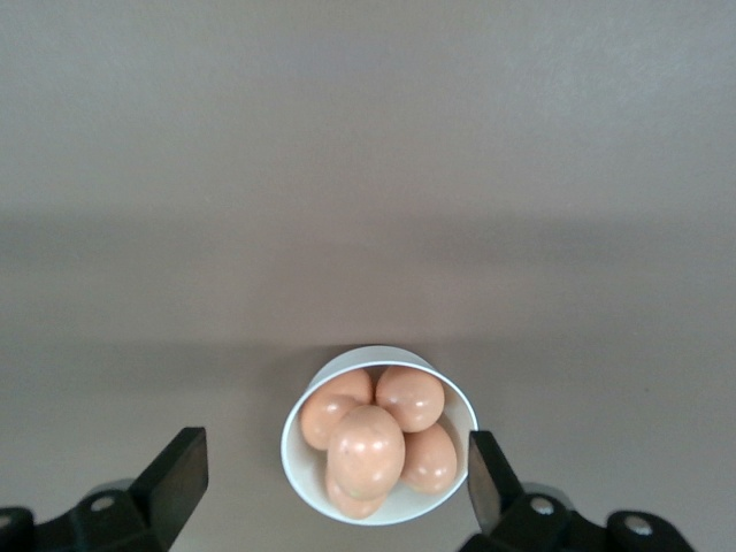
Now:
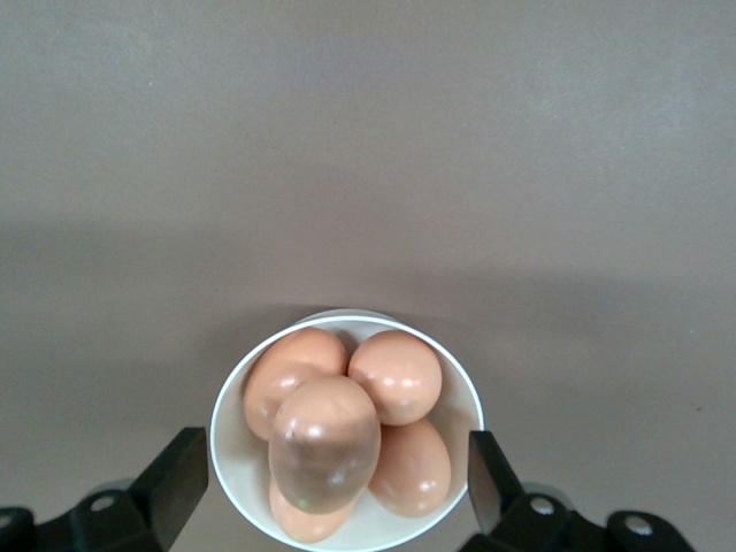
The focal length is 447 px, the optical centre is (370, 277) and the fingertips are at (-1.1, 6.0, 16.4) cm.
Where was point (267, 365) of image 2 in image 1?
[316, 397]
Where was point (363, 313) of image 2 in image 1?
[383, 352]
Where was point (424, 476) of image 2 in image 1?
[438, 465]
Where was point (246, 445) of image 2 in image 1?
[306, 454]
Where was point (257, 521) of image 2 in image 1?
[319, 507]
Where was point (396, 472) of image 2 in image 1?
[416, 464]
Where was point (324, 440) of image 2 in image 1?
[367, 453]
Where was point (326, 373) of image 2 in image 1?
[359, 401]
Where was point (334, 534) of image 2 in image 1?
[376, 511]
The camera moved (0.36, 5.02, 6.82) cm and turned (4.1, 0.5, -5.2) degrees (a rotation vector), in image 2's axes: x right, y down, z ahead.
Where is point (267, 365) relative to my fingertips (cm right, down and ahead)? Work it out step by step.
In image 1: (316, 397)
Lens distortion: small
Without the rotation = (316, 397) rotated by (-4.1, -0.5, 5.2) degrees = (298, 426)
Parallax in y = 426 - 365 = 61 px
Pixels from centre = 426 - 277 = 149 px
Depth = (focal length * move down - pixels from centre * move ahead) / parallax = (447 * 5.02 - 149 * 6.82) / 61 = (2243.94 - 1016.18) / 61 = 1227.76 / 61 = 20.1 cm
Right of the camera = (x - centre x) * depth / focal length = (267 - 370) * 20.1 / 447 = -4.6 cm
Down from the camera = (y - centre y) * depth / focal length = (365 - 277) * 20.1 / 447 = 4.0 cm
From the fingertips = (right, down, depth) - fingertips = (-4.6, 4.0, 20.1) - (-1.1, 6.0, 16.4) = (-3.5, -2.0, 3.7) cm
Between the fingers? no
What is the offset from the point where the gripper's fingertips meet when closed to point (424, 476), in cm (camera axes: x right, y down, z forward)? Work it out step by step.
In image 1: (438, 465)
Lens distortion: small
Without the rotation = (438, 465) rotated by (-4.1, -0.5, 5.2) degrees = (417, 509)
Parallax in y = 509 - 476 = 33 px
Pixels from centre = 509 - 277 = 232 px
Depth = (focal length * move down - pixels from centre * move ahead) / parallax = (447 * 5.02 - 232 * 6.82) / 33 = (2243.94 - 1582.24) / 33 = 661.7 / 33 = 20.1 cm
Right of the camera = (x - centre x) * depth / focal length = (424 - 370) * 20.1 / 447 = 2.4 cm
Down from the camera = (y - centre y) * depth / focal length = (476 - 277) * 20.1 / 447 = 8.9 cm
From the fingertips = (right, down, depth) - fingertips = (2.4, 8.9, 20.1) - (-1.1, 6.0, 16.4) = (3.5, 2.9, 3.7) cm
Between the fingers? no
